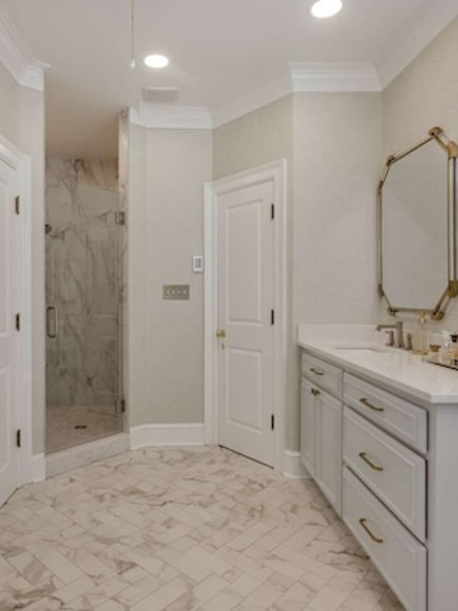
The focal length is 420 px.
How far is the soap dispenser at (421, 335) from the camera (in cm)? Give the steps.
Edges: (421, 311), (420, 354)
Real span ≈ 23.3 cm
Span in the image = √((421 - 420)² + (354 - 311)²) = 43 px
Depth = focal length × real span / span in the image = 420 × 23.3 / 43 = 227.6 cm
